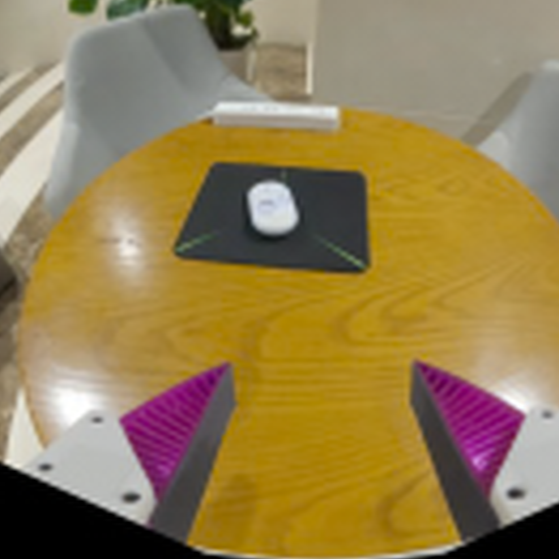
Point x=326, y=471 lies at roughly 301 millimetres from the camera.
Measured point to point, point x=394, y=279 and point x=224, y=66 are 1043 millimetres apart.
Seen from the camera, point x=326, y=279 lies at a depth of 435 millimetres.
Point x=100, y=57 lies at a distance from point x=125, y=10 of about 287 millimetres.
In this image, the depth of point x=224, y=66 is roughly 1111 millimetres.
Point x=100, y=57 appears at a camera distance of 932 millimetres.
Measured from the camera, point x=155, y=57 is 1028 millimetres away.
Of point x=125, y=10 and point x=394, y=279, the shallower in depth is point x=394, y=279.
